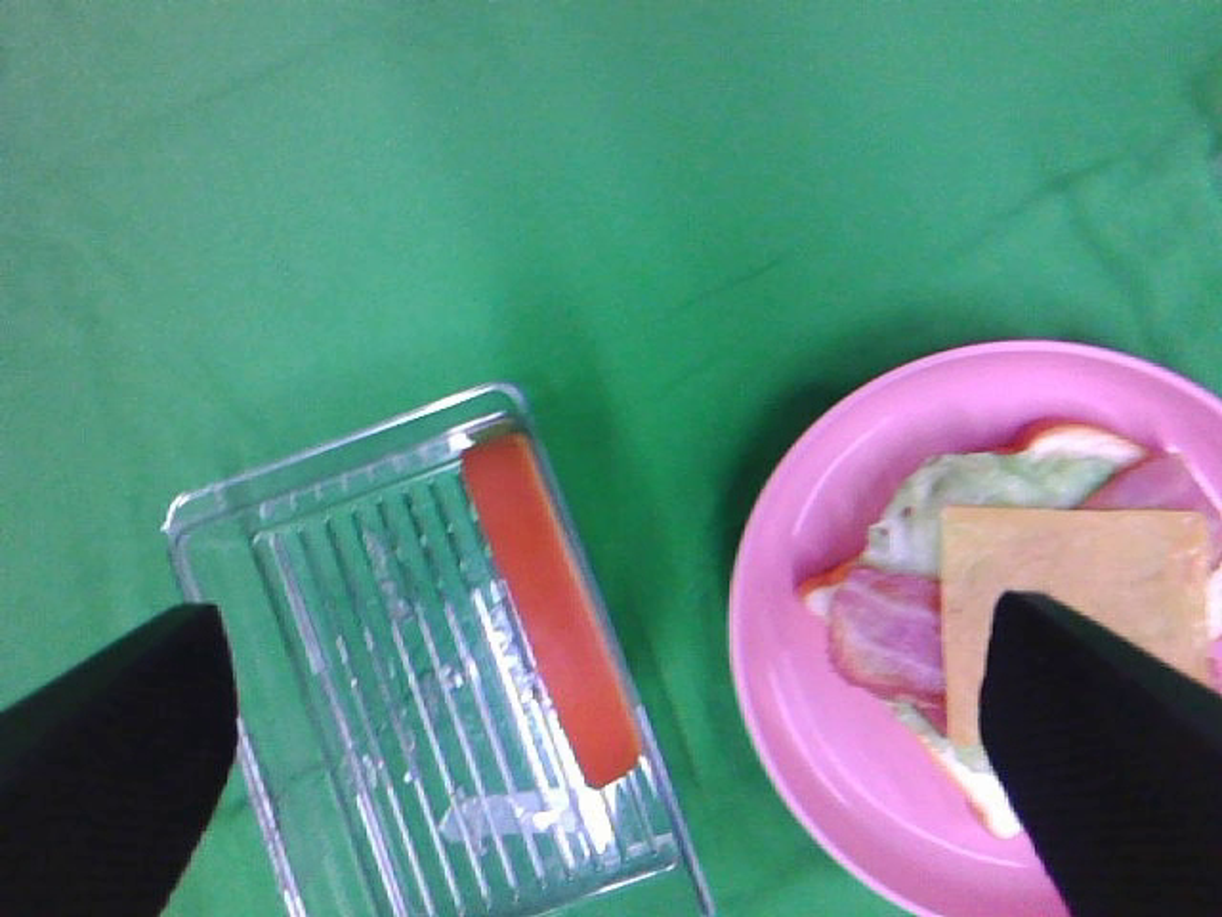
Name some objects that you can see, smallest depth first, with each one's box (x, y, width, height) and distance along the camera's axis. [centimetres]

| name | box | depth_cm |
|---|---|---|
| pink bowl | [729, 340, 493, 577] | 34.3 |
| clear plastic tray | [164, 386, 548, 531] | 36.5 |

